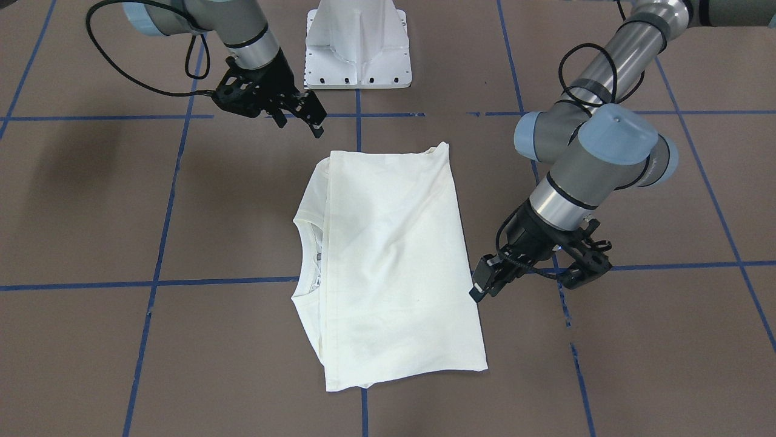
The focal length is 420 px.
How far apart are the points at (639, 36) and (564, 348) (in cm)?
55.5
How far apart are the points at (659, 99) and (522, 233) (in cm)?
79.3
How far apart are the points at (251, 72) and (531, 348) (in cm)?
68.8
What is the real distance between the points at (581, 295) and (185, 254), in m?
0.801
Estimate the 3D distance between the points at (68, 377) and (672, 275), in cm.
116.9
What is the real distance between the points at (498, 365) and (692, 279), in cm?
45.3
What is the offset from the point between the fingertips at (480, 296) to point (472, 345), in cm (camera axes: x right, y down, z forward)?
0.7, 10.8, 9.9
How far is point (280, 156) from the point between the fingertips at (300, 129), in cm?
15.5
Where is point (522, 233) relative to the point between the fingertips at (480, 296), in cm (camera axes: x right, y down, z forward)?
3.1, -10.3, -11.5
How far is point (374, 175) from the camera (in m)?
0.908
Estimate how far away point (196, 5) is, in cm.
56.7
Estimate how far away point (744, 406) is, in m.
0.763
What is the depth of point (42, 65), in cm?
101.5
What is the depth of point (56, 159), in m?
0.912
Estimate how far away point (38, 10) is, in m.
1.078
